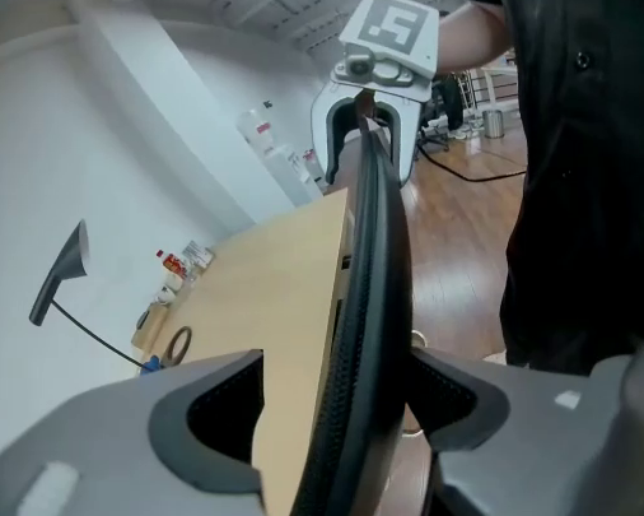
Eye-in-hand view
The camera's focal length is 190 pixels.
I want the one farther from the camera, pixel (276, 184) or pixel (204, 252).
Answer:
pixel (276, 184)
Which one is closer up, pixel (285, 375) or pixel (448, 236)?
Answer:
pixel (285, 375)
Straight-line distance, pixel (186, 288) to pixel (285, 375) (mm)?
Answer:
around 816 millimetres
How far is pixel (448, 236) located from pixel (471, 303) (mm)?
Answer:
around 511 millimetres
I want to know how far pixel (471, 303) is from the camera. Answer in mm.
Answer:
around 822 millimetres
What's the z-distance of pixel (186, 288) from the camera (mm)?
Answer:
around 847 millimetres
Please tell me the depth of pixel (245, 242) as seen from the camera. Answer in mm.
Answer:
around 793 millimetres
